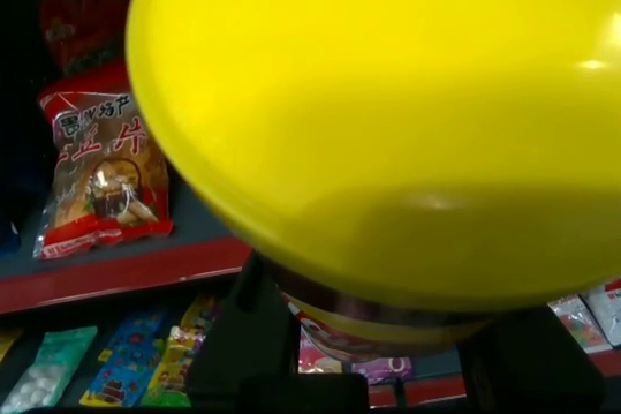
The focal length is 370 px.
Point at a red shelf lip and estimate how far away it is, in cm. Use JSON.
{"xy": [209, 258], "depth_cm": 41.2}
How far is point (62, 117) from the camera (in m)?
0.50
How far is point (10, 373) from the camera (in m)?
0.84
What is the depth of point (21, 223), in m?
0.55
